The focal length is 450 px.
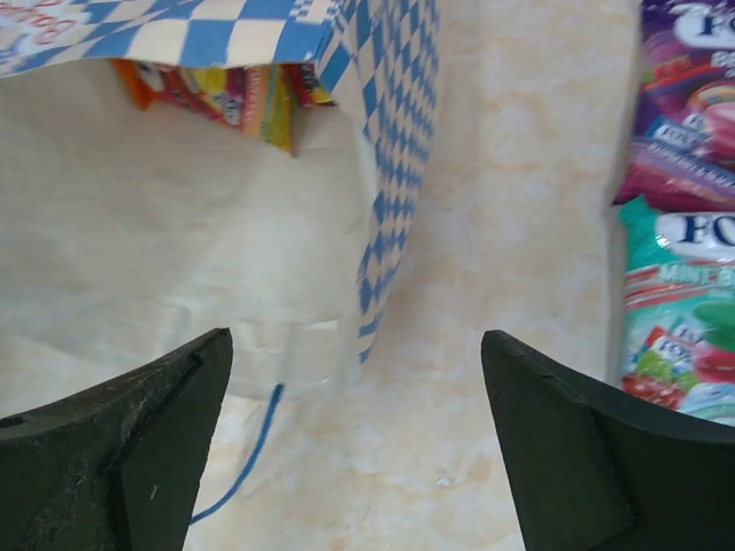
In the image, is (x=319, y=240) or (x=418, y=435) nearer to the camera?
(x=418, y=435)

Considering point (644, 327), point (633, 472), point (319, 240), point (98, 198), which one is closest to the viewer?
point (633, 472)

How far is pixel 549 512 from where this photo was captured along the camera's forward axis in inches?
3.85

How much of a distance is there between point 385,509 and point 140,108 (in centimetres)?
39.1

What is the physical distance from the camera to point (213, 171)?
38.3 centimetres

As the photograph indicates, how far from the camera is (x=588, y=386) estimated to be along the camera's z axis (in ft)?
0.312

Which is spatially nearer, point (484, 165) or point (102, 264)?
point (484, 165)

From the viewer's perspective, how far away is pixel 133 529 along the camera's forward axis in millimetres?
86

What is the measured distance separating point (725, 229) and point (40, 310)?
0.523 m

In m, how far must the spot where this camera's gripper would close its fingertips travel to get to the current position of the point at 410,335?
0.181

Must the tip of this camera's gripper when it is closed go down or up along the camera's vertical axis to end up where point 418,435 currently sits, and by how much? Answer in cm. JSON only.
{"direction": "down", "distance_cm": 8.8}

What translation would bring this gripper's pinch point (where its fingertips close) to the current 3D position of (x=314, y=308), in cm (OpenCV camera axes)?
(-3.7, 0.2, 19.5)

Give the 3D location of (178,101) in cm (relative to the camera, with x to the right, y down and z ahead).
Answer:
(-16.4, -15.4, 38.7)

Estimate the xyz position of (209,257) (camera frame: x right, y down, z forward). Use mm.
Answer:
(-130, -18, 370)

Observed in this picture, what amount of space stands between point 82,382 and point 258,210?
0.208m

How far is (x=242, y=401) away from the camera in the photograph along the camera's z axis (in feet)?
1.123

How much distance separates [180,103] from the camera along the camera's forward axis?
1.282 ft

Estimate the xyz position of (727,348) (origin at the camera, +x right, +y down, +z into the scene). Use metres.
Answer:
(0.206, 0.039, 0.254)

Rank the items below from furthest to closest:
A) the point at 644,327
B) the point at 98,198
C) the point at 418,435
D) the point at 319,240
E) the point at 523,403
the point at 98,198 → the point at 319,240 → the point at 418,435 → the point at 644,327 → the point at 523,403

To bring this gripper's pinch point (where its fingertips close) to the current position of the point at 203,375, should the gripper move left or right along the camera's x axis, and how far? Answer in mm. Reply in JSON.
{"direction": "left", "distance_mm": 42}

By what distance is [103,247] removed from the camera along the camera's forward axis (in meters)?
0.394

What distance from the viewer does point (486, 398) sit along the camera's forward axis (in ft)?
1.009

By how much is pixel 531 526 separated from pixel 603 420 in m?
0.047

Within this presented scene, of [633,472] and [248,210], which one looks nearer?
[633,472]

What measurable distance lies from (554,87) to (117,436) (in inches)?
14.36

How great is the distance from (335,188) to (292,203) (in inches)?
1.48

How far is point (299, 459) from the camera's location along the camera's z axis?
0.325 m
